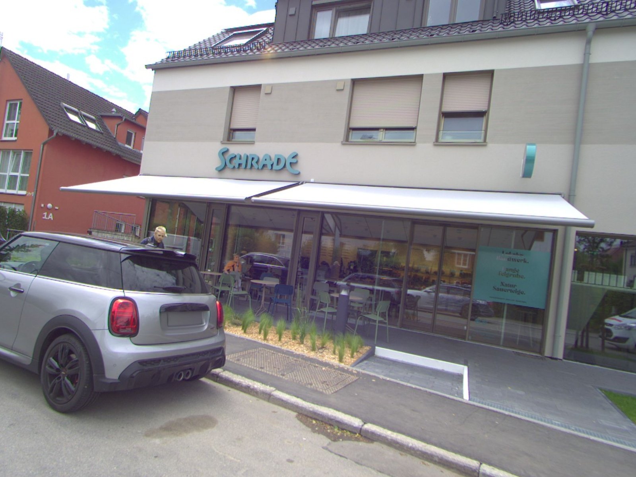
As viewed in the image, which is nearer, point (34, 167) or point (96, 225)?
point (34, 167)

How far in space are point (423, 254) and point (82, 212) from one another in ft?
58.8

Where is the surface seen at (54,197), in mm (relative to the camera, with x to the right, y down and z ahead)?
(-13455, -2007, 19322)

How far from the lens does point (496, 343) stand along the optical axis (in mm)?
9356

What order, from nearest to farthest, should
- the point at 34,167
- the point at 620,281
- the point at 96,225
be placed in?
the point at 620,281 → the point at 34,167 → the point at 96,225

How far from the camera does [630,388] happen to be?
674 cm

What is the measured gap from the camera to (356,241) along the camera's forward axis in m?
17.6

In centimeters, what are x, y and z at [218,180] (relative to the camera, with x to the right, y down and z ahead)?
(-283, -160, 1108)

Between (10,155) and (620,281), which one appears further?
(10,155)

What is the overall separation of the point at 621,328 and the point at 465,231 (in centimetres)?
786

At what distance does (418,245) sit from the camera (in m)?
13.5

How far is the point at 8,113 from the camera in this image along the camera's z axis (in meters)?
20.4

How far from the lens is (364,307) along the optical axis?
30.7 feet

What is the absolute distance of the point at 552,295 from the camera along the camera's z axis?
8.70 meters

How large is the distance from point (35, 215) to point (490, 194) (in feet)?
66.2

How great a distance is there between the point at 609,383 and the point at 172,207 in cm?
1237

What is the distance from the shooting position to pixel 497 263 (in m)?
9.24

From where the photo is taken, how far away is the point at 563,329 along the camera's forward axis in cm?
849

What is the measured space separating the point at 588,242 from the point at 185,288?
13.2 meters

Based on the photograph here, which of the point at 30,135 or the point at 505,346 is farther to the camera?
the point at 30,135

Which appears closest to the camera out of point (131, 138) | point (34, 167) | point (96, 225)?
point (34, 167)

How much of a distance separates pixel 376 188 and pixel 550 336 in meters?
4.88

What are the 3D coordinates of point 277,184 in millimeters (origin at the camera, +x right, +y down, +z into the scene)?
(-1094, -1379, 10447)
